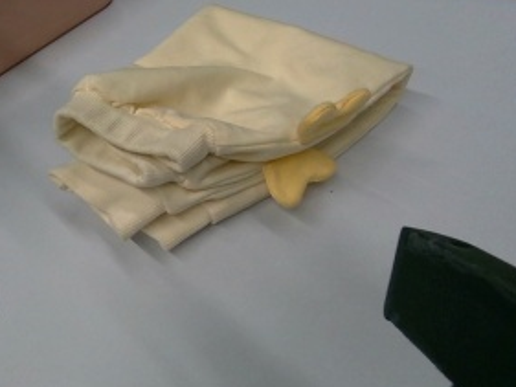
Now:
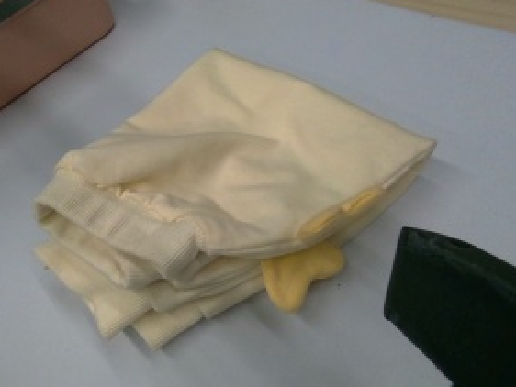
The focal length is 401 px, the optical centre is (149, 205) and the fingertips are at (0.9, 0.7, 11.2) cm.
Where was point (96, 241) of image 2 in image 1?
[112, 151]
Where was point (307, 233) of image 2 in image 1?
[305, 123]
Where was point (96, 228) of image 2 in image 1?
[114, 135]
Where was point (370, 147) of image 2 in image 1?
[355, 71]
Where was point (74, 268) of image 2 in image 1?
[90, 184]
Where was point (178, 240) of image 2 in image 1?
[191, 137]
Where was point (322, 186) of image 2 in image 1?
[314, 102]
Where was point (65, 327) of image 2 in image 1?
[79, 244]
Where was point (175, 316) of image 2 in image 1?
[184, 220]
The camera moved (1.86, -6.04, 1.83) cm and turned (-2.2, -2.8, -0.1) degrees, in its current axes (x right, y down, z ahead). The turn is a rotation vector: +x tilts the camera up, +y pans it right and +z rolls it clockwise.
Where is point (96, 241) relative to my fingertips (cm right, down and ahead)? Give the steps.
In image 1: (112, 151)
Lens distortion: small
With the camera's turn undone = (112, 151) rotated by (2.2, 2.8, 0.1) degrees = (132, 135)
Shift in y = 135 − 241 = -106 px
Pixels from centre = 135 − 205 = -70 px
Depth = (focal length × move down − pixels from centre × move ahead) ÷ shift = (401 × (-6.04) − (-70) × 1.83) ÷ (-106) = (-2422.04 − (-128.1)) ÷ (-106) = -2293.94 ÷ (-106) = 21.6 cm
Right of the camera = (x − centre x) × depth ÷ focal length = (96 − 149) × 21.6 ÷ 401 = -2.9 cm
Down from the camera = (y − centre y) × depth ÷ focal length = (241 − 205) × 21.6 ÷ 401 = 1.9 cm
Offset = (right, down, depth) − fingertips = (-2.9, 1.9, 21.6) − (0.9, 0.7, 11.2) = (-3.8, 1.2, 10.4) cm
If I closed now, would that point be between the fingertips? no
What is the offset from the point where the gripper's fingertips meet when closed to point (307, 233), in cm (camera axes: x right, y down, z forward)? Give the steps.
In image 1: (305, 123)
Lens distortion: small
With the camera's turn undone = (305, 123) rotated by (2.2, 2.8, 0.1) degrees = (330, 105)
Shift in y = 105 − 233 = -128 px
Pixels from centre = 105 − 205 = -100 px
Depth = (focal length × move down − pixels from centre × move ahead) ÷ shift = (401 × (-6.04) − (-100) × 1.83) ÷ (-128) = (-2422.04 − (-183)) ÷ (-128) = -2239.04 ÷ (-128) = 17.5 cm
Right of the camera = (x − centre x) × depth ÷ focal length = (307 − 149) × 17.5 ÷ 401 = 6.9 cm
Down from the camera = (y − centre y) × depth ÷ focal length = (233 − 205) × 17.5 ÷ 401 = 1.2 cm
Offset = (right, down, depth) − fingertips = (6.9, 1.2, 17.5) − (0.9, 0.7, 11.2) = (6.0, 0.5, 6.3) cm
If I closed now, would that point be between the fingertips? no
